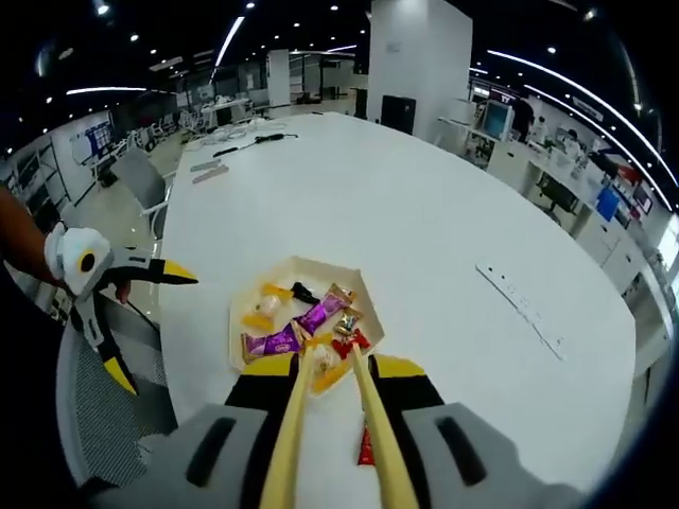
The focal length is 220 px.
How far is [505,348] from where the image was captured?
0.264 metres

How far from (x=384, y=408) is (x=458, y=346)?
28.3 centimetres

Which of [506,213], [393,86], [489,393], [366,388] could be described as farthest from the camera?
[393,86]

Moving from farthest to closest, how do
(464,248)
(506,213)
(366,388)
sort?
1. (506,213)
2. (464,248)
3. (366,388)

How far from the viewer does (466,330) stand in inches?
11.67

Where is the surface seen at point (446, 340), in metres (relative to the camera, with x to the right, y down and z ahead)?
(0.163, 0.125, 0.287)

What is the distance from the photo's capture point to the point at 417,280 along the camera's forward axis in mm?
369

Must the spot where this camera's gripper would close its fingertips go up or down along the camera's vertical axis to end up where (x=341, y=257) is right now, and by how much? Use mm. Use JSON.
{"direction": "up", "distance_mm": 54}

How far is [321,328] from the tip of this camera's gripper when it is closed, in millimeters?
180

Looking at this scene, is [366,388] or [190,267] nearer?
[366,388]

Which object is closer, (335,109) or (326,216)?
(326,216)

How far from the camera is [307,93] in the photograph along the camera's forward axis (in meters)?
5.189

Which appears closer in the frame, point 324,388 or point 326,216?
point 324,388

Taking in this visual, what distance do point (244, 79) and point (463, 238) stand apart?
263.94 inches

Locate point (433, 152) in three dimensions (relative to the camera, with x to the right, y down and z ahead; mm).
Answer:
(450, -486, 887)

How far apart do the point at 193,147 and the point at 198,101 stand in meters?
5.574

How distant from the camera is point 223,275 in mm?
368

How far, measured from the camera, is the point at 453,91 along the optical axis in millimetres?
2075

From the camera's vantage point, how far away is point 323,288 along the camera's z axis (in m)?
0.346

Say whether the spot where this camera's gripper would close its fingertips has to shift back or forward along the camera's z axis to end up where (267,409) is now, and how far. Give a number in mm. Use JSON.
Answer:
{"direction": "back", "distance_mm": 69}

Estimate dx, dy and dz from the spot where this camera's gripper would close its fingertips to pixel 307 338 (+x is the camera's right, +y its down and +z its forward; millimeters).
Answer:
(-50, 52, 150)

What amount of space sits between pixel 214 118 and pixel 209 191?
5.056 meters

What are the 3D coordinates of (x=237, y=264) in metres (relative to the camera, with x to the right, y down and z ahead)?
(-0.185, 0.015, 0.388)

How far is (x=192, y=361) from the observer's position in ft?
0.825

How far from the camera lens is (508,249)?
1.414 feet

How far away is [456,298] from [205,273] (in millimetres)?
457

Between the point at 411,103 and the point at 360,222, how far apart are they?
2.518 meters
